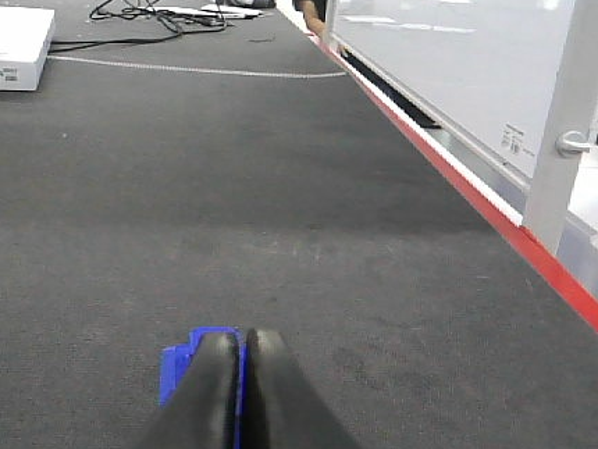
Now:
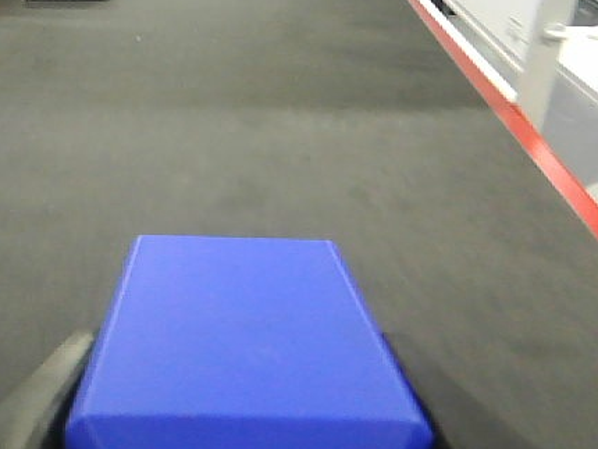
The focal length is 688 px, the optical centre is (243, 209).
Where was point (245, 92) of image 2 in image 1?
[191, 204]
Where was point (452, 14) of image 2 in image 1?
[427, 121]
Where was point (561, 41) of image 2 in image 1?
[581, 152]
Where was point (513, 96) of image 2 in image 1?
[518, 217]
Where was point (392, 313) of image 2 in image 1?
out of view
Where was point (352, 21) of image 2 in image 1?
[317, 124]
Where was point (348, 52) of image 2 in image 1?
[315, 158]
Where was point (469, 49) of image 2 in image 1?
[454, 159]
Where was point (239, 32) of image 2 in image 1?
[187, 132]
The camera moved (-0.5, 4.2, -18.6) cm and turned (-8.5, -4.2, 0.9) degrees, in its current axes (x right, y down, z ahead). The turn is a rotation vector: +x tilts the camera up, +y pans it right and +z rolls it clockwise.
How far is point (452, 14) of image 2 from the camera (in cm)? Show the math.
Match in image 1: (427, 121)
Lens distortion: small
Corrected for the turn = (427, 121) rotated by (8.5, 4.2, -0.9) degrees = (487, 8)
Parallax in x = 487 − 452 = 35 px
Pixels from centre = 487 − 243 = 244 px
Depth = (focal length × move right − pixels from centre × move ahead) / parallax = (688 × (-0.5) − 244 × (-18.6)) / 35 = (-344 − (-4538.4)) / 35 = 4194.4 / 35 = 119.8 cm
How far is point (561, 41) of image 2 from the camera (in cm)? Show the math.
Match in image 1: (581, 152)
Lens distortion: small
Corrected for the turn = (581, 152) rotated by (8.5, 4.2, -0.9) degrees = (654, 36)
Parallax in x = 654 − 561 = 93 px
Pixels from centre = 654 − 243 = 411 px
Depth = (focal length × move right − pixels from centre × move ahead) / parallax = (688 × (-0.5) − 411 × (-18.6)) / 93 = (-344 − (-7644.6)) / 93 = 7300.6 / 93 = 78.5 cm
